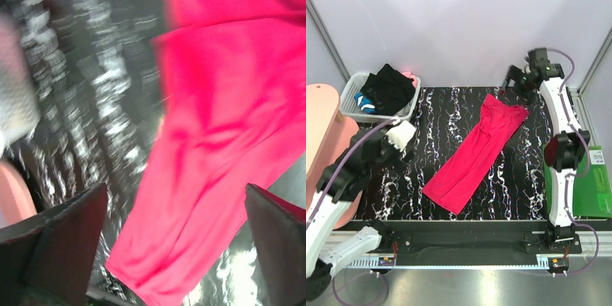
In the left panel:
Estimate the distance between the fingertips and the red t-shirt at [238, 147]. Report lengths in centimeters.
18.5 cm

